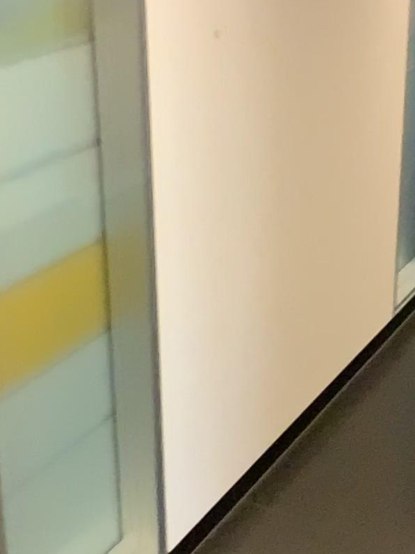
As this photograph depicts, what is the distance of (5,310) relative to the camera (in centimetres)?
174

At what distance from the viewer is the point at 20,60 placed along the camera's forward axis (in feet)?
5.51

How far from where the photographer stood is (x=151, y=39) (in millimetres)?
1800

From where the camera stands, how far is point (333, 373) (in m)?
2.81

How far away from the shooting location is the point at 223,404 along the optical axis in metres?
2.29

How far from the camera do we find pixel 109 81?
185 cm

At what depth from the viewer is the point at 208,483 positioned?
2305mm

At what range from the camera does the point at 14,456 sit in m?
1.81

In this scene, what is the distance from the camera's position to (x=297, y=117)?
234 cm
